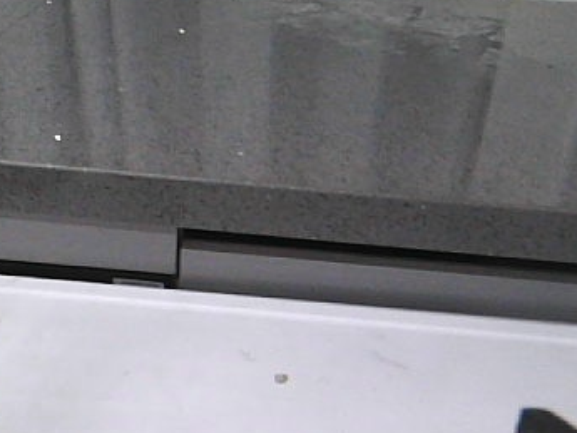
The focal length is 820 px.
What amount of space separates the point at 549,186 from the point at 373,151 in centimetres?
12.5

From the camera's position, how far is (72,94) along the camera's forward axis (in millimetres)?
678

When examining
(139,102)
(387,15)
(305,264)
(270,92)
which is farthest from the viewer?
(387,15)

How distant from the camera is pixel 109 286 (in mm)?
599

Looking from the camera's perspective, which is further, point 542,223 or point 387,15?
point 387,15

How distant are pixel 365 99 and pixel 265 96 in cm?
8.7

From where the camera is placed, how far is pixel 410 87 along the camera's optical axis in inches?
29.72

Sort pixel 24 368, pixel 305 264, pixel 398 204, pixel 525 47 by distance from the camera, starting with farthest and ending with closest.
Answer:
pixel 525 47
pixel 305 264
pixel 398 204
pixel 24 368

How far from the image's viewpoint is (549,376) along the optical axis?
21.59 inches

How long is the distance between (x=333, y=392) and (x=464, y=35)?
530 millimetres

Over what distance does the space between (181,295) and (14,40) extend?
13.78 inches

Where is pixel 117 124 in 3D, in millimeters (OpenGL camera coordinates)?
(-131, 71, -628)

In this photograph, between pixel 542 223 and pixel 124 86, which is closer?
pixel 542 223

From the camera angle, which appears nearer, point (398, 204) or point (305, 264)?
point (398, 204)

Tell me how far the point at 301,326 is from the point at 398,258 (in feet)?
0.297

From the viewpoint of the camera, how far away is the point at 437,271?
1.970 feet

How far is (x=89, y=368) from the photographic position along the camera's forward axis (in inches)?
20.29

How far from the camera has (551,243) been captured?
56.5 centimetres

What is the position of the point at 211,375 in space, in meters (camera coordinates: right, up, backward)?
(-0.049, -0.102, -0.521)

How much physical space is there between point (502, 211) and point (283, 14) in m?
0.482

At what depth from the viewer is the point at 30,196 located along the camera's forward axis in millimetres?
566

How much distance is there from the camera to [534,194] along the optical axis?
573 mm

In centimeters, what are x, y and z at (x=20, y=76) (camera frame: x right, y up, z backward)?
(-23.1, 12.1, -70.6)
